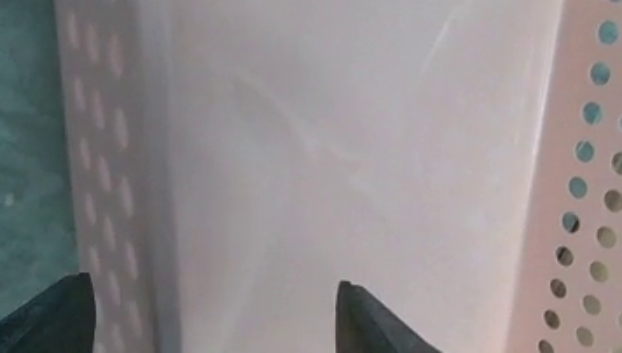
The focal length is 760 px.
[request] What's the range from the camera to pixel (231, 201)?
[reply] 9.3 in
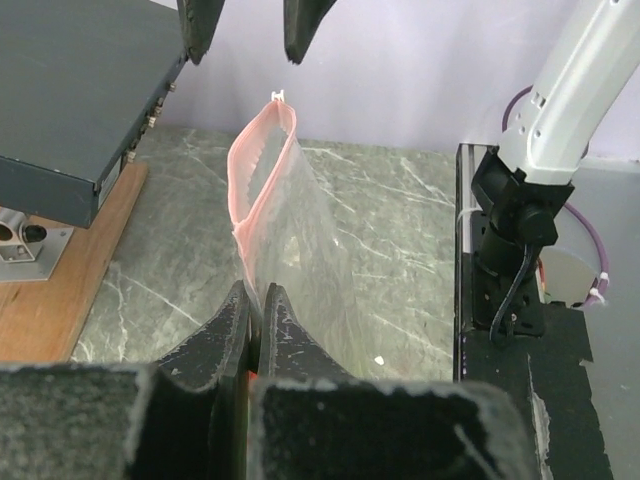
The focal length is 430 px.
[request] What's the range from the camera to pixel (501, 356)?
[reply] 17.9 in
